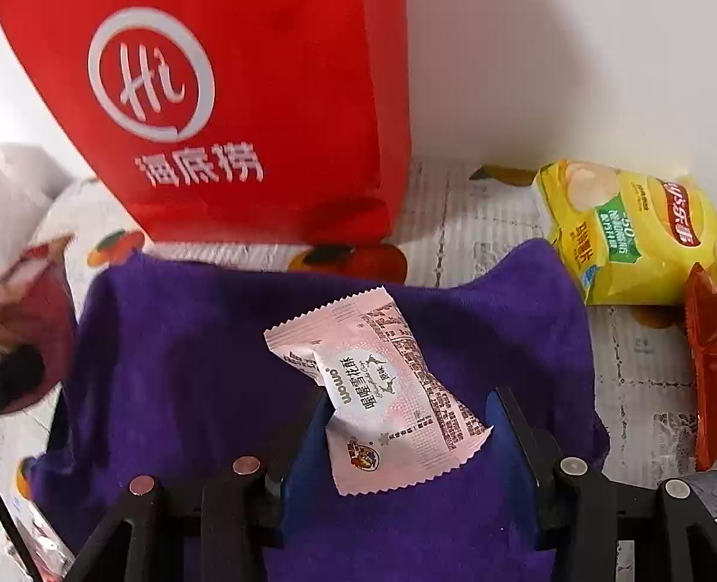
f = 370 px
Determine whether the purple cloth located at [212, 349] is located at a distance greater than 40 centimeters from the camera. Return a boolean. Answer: false
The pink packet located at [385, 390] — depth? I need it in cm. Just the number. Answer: 10.8
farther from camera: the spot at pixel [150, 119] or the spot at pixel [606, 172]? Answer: spot at pixel [606, 172]
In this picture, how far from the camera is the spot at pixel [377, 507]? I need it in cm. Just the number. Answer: 16.3
